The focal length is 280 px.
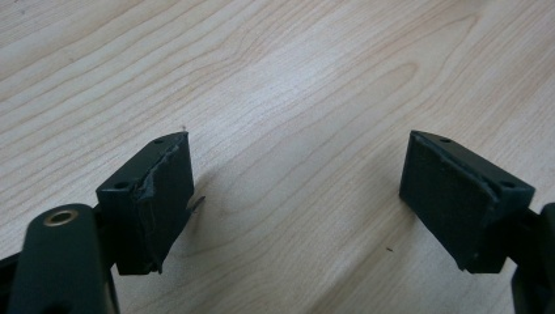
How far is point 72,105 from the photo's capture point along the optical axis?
117 millimetres

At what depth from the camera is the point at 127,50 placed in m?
0.13

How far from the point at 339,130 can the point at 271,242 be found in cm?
5.0

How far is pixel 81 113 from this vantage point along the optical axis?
0.12 metres

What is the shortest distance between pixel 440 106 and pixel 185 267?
0.378 ft

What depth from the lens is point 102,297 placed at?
43 mm

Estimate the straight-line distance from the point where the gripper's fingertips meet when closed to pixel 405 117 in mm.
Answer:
47

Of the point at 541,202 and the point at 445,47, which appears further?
the point at 445,47

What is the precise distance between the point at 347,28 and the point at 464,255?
0.362 feet

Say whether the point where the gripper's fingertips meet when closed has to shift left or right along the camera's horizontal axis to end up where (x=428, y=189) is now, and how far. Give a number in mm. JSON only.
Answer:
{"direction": "right", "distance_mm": 32}

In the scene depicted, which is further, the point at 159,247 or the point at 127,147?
the point at 127,147

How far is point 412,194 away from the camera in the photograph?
0.288 feet

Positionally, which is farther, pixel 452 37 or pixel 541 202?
pixel 452 37

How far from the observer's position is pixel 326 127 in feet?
0.37

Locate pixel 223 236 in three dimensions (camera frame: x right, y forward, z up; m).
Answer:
(-0.018, 0.095, -0.027)

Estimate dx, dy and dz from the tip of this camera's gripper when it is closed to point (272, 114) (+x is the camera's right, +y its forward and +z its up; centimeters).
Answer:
(-1.2, 0.3, 2.4)

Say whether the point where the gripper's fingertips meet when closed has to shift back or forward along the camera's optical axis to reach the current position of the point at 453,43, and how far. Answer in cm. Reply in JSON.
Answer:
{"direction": "forward", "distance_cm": 1.9}

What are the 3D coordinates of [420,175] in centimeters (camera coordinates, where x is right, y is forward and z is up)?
(4.2, 8.2, -0.6)

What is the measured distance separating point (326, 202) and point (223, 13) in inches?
4.15

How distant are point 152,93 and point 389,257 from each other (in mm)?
111

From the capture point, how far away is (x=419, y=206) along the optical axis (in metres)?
0.08

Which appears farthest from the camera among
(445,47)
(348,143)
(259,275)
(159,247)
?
(445,47)

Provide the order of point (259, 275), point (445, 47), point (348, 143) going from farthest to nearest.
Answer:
1. point (445, 47)
2. point (348, 143)
3. point (259, 275)

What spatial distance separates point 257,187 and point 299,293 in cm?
3.7

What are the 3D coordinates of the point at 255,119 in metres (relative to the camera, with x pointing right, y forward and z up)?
(-0.008, 0.114, 0.015)

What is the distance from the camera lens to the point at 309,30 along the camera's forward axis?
5.31 inches

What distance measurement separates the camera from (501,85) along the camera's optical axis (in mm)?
121
